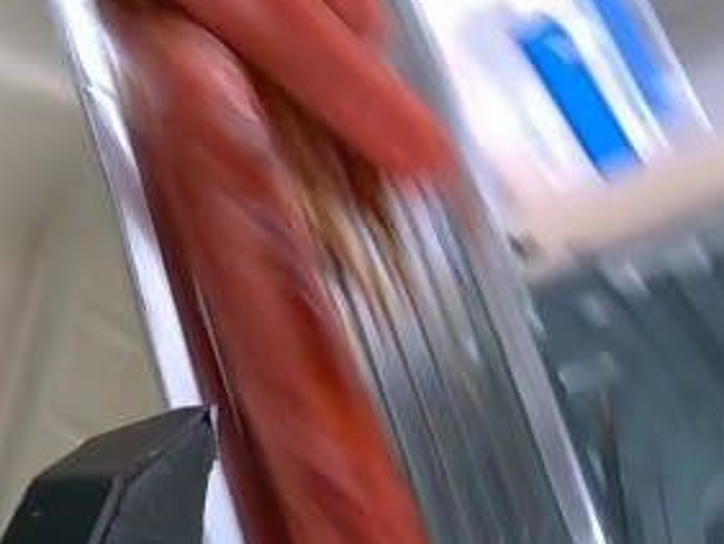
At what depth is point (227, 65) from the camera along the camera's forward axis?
164 mm

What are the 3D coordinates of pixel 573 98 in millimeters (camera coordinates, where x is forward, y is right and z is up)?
(509, 107, 87)

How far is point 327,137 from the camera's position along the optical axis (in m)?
0.19

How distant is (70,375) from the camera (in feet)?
0.80

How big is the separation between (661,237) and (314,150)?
17.1 cm

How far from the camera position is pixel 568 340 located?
0.36 meters

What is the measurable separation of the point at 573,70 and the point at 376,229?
0.33 meters

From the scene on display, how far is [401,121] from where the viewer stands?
195 millimetres

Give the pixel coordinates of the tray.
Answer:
[401, 381]

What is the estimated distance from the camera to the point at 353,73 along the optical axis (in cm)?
18.4

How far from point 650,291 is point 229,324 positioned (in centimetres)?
22.4

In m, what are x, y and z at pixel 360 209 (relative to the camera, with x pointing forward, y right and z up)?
(0.194, 0.000, 0.012)

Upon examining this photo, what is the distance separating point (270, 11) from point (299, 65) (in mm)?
10

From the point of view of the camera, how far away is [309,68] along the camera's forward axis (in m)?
0.18

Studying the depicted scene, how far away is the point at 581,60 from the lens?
19.61 inches
